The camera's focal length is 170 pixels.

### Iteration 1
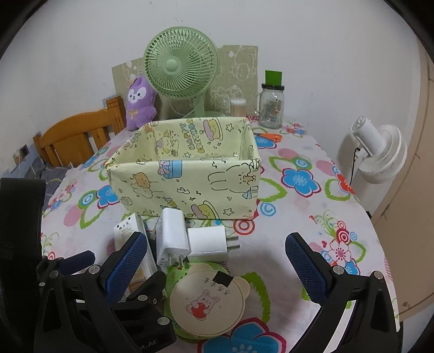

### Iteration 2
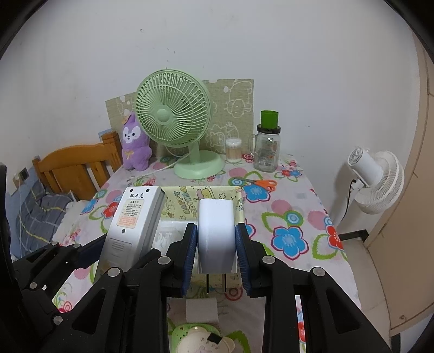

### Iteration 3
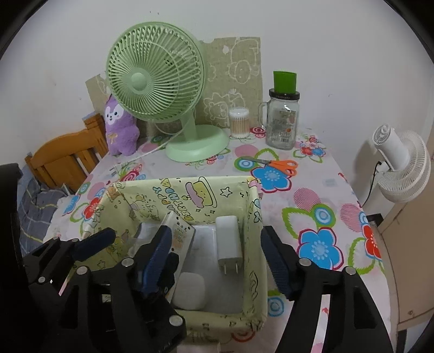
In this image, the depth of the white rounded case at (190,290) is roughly 16.1 cm.
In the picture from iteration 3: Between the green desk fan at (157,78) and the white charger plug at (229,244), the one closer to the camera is the white charger plug.
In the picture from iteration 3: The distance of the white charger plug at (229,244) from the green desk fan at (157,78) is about 26.6 cm.
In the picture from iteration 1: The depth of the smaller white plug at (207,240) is 18.0 cm.
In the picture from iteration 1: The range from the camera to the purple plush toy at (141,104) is 50.5 cm.
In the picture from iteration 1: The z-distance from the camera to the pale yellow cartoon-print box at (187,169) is 17.2 cm.
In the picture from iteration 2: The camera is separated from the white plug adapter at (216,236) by 11.3 cm.
